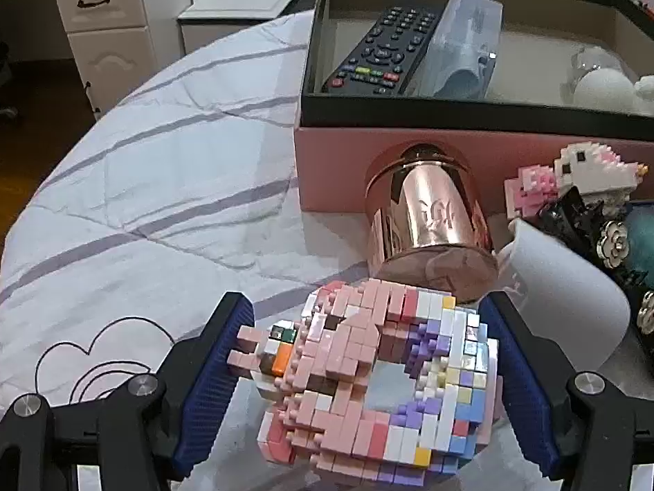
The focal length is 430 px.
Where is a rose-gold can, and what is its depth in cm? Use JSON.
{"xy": [431, 237], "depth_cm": 13.8}
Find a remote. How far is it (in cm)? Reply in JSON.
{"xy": [385, 59], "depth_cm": 26.1}
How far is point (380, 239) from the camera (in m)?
0.149
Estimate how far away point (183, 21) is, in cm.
105.7
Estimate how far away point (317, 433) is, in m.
0.074
